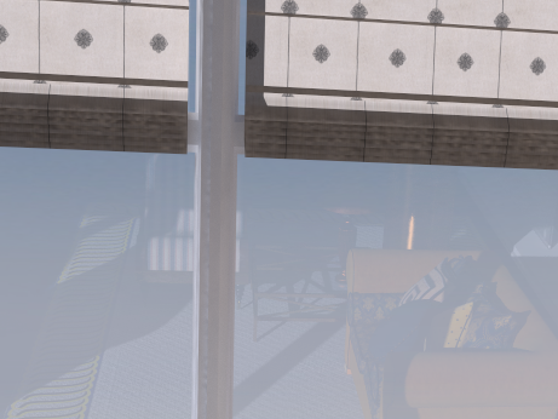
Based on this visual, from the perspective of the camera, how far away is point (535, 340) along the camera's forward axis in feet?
85.4

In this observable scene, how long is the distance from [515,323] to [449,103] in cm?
2314

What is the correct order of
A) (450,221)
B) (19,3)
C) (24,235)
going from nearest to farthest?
(19,3) < (24,235) < (450,221)

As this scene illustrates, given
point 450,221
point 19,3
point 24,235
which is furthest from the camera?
point 450,221

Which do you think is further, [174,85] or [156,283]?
[156,283]

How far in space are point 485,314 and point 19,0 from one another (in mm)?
23379

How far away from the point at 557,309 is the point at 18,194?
13091 millimetres

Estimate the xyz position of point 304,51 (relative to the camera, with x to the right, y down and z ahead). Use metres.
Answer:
(0.09, -0.53, 3.73)

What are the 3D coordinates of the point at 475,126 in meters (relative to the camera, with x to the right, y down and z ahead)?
(0.68, -0.29, 3.73)

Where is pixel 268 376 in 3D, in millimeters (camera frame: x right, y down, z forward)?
(-263, 3899, 25183)

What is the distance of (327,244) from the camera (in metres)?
26.3

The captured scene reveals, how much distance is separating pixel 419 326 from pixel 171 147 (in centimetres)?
2266

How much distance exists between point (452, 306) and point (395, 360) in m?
1.96

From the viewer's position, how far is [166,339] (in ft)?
81.6

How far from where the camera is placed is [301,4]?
3.73 m

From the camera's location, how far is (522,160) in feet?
12.3

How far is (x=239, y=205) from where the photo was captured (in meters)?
26.2

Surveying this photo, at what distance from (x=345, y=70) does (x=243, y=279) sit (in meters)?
22.1

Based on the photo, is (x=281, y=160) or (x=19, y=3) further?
(x=281, y=160)

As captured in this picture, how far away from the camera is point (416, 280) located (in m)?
26.2

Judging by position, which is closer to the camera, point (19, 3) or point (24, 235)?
point (19, 3)

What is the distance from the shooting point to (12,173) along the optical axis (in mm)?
25443

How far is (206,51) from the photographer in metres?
3.70
